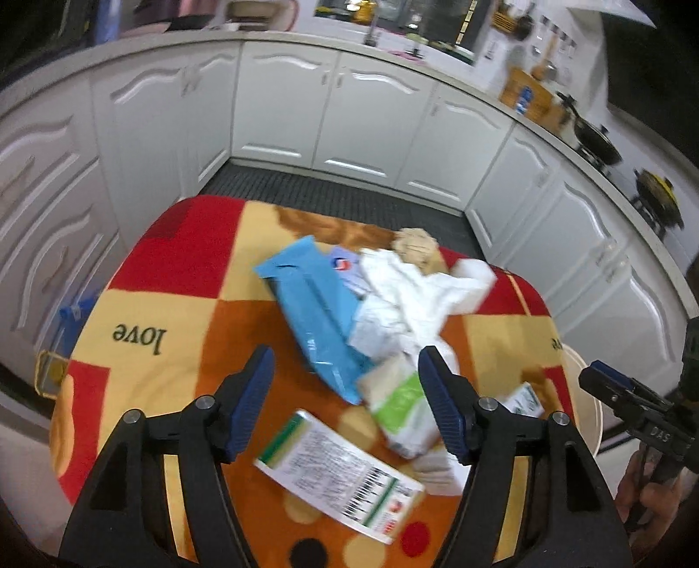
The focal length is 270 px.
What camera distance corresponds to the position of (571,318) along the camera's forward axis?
655 mm

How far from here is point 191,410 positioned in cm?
6.6

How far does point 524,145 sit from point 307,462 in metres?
1.399

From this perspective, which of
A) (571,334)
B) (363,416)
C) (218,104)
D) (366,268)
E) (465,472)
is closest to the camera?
(465,472)

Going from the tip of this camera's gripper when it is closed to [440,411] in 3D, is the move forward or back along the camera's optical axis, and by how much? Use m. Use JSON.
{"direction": "back", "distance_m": 0.047}

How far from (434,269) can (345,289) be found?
0.156m

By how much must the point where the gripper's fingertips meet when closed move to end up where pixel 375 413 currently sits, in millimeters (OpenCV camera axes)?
(21, 58, 46)

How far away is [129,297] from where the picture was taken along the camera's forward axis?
0.632 ft

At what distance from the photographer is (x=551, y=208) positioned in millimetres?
789

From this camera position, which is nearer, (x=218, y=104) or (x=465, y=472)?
(x=465, y=472)

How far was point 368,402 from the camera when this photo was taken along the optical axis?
0.181m

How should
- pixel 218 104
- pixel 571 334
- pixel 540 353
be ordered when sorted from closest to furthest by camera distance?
pixel 540 353 → pixel 571 334 → pixel 218 104

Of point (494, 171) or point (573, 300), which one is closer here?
point (573, 300)

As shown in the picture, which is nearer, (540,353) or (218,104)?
(540,353)

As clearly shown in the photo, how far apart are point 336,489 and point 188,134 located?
1043mm

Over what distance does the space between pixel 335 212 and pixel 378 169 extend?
0.359 m

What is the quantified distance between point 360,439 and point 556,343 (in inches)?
12.76

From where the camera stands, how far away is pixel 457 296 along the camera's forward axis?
8.89 inches

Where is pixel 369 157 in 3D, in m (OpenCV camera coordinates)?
(0.120, -0.650, 1.252)

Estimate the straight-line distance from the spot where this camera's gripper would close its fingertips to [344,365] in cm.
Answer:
6.0

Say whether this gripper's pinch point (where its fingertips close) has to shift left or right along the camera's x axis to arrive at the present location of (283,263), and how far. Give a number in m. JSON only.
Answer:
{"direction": "left", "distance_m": 0.045}

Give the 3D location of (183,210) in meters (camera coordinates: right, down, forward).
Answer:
(-0.200, -0.092, 0.278)

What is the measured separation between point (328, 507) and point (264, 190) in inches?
50.29

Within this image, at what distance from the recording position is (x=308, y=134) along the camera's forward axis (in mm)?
1162

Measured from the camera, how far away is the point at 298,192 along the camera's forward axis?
124.1 centimetres

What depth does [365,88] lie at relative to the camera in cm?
96.5

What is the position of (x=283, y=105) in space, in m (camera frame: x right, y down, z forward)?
(-0.291, -0.846, 1.036)
